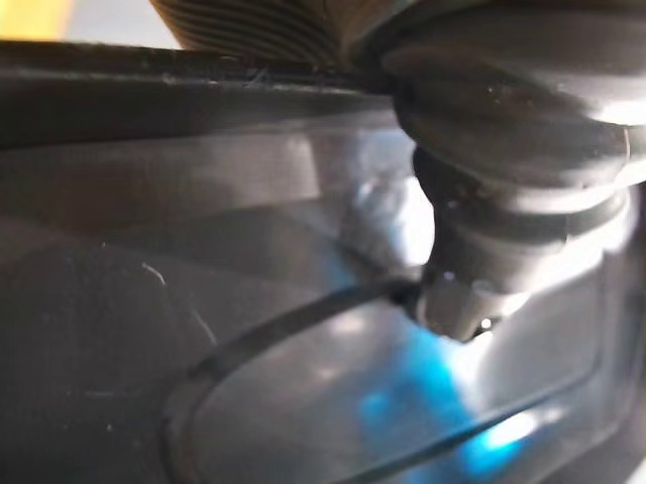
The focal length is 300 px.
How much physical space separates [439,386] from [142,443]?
109 millimetres

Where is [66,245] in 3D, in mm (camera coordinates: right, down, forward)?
(-64, -1, 73)

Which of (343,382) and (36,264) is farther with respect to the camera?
(343,382)

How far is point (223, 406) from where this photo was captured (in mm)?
96

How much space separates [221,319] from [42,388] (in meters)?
0.04

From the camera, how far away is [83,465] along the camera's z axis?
0.08m

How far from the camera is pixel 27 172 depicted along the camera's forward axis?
6.7 cm

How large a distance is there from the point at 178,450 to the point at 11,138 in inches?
3.58

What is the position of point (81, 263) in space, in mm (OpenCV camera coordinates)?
(-62, 3, 75)

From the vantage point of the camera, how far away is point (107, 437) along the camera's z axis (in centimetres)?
8.5

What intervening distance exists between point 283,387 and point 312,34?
0.10m

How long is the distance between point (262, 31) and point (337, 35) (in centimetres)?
2.6

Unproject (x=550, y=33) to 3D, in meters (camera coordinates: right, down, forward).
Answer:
(0.031, -0.031, 0.044)

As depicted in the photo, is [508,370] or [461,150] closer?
[461,150]

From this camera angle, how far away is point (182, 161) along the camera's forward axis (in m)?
0.08

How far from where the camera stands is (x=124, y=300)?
0.262ft

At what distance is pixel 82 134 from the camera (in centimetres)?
6.5

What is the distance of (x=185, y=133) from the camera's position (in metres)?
0.07

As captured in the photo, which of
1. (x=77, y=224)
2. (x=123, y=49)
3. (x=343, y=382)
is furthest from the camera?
(x=343, y=382)

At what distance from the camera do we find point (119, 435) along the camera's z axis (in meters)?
0.09

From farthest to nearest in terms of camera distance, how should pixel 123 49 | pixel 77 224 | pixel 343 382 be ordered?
pixel 343 382, pixel 77 224, pixel 123 49
